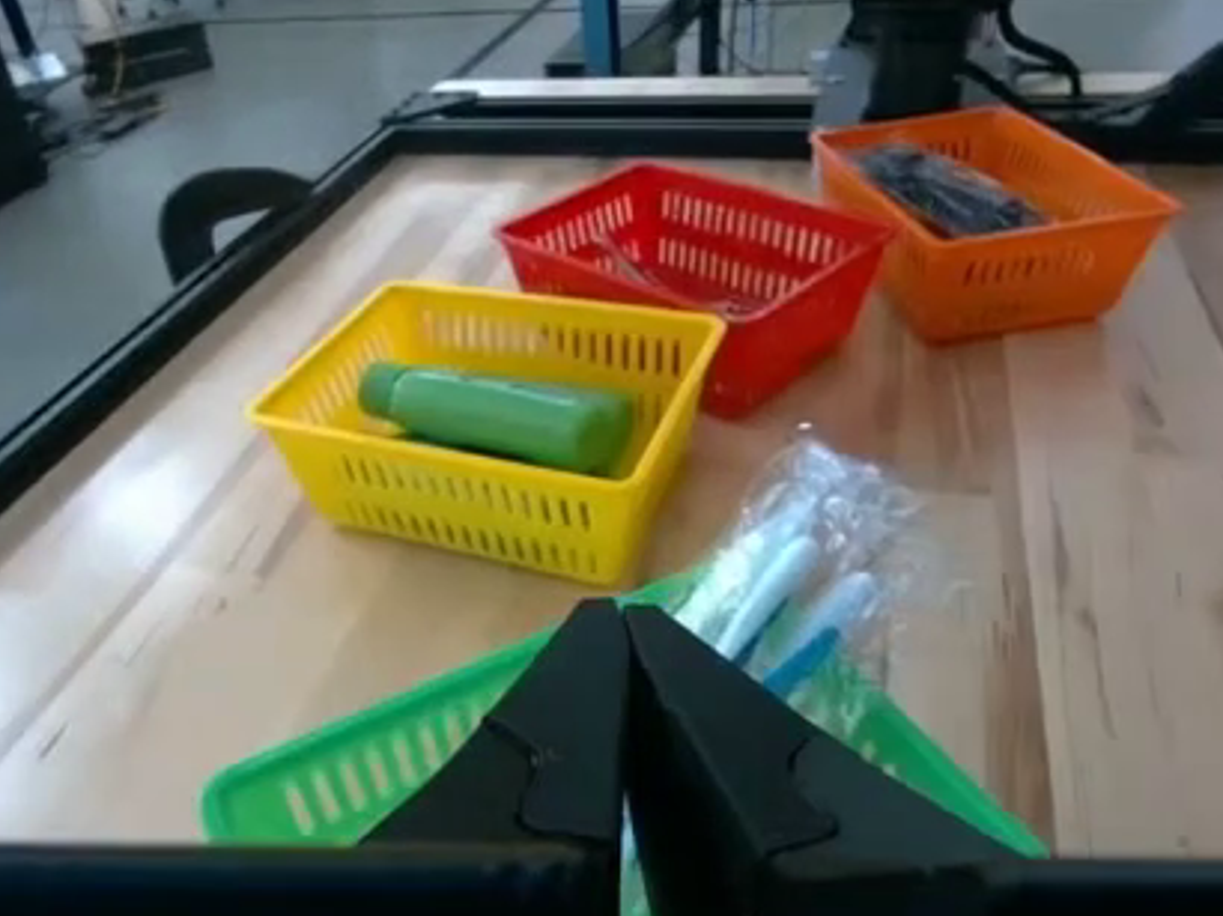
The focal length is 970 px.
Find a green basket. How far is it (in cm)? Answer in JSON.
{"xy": [308, 792], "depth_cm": 23.7}
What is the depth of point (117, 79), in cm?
370.1
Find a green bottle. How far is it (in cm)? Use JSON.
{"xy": [520, 419], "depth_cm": 35.2}
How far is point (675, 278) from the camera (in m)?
0.515
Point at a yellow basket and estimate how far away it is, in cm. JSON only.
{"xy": [547, 520], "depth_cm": 33.2}
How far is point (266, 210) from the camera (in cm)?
61.3
